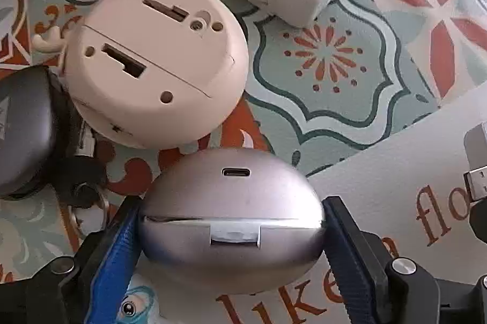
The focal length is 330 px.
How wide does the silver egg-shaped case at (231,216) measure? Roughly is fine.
Around 2 inches across.
